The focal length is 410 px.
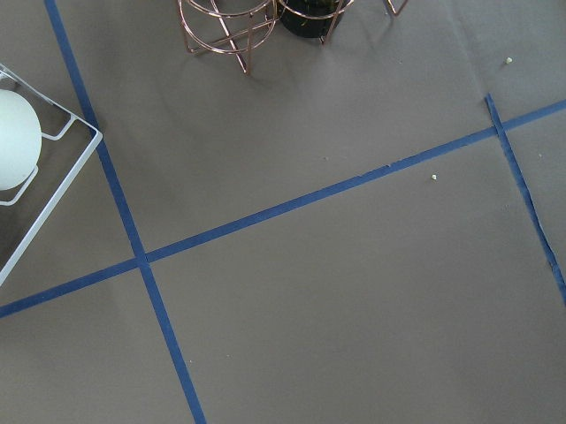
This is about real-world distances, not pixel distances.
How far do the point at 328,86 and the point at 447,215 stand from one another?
186 millimetres

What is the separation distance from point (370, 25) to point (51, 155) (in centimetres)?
35.0

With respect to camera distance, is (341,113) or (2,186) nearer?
(2,186)

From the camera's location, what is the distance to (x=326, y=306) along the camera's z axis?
413mm

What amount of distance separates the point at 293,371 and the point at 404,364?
11.4cm

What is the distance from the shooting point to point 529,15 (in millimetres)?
465

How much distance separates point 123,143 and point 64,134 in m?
0.055

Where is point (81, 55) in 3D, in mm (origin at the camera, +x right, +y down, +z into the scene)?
(-198, -157, 403)

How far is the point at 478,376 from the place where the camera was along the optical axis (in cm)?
42.6

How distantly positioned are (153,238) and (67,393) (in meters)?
0.161

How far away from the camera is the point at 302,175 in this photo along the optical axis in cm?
42.0

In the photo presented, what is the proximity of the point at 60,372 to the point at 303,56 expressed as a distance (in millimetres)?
388

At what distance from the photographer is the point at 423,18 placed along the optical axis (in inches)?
17.66

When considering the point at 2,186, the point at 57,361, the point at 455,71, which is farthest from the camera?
the point at 455,71

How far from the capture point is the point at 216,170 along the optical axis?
1.345 ft

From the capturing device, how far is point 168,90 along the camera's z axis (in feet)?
1.345

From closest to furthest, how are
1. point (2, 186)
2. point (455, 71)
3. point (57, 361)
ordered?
point (2, 186) < point (57, 361) < point (455, 71)

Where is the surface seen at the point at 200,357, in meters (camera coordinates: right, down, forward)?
(-0.080, 0.137, 0.395)

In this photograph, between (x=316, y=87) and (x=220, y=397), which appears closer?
(x=220, y=397)

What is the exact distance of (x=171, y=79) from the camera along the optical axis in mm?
411

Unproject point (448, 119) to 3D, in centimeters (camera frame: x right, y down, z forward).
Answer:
(17.8, -10.2, 44.3)

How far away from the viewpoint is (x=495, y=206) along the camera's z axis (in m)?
0.442
